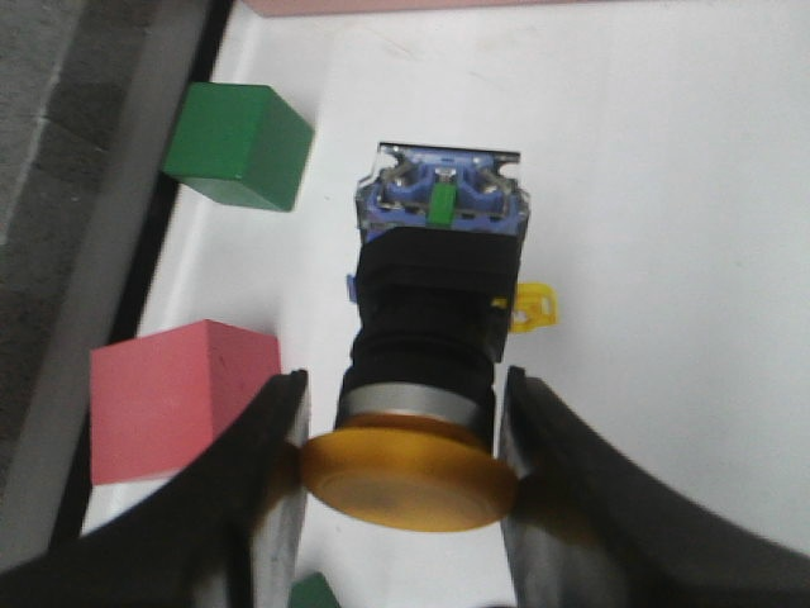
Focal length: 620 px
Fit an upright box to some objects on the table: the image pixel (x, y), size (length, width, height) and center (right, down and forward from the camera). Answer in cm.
1. green block: [233, 145]; [5.2, 4.9, 5.0]; [-8.2, -7.8, 32.2] cm

